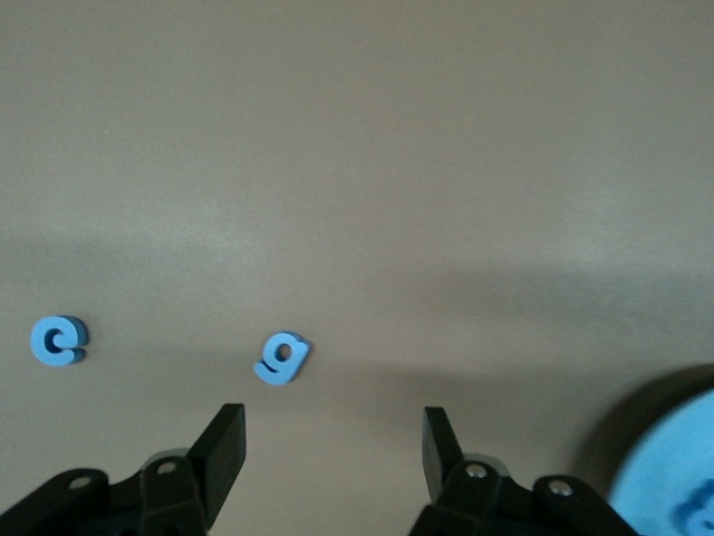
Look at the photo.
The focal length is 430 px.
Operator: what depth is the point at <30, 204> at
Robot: 28 centimeters
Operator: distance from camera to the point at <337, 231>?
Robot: 27 centimeters
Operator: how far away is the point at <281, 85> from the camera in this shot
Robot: 27 centimeters
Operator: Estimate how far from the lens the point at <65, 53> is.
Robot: 27 centimeters
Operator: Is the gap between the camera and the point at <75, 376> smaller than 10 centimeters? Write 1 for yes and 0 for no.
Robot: 0
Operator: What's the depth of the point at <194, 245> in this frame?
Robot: 27 centimeters
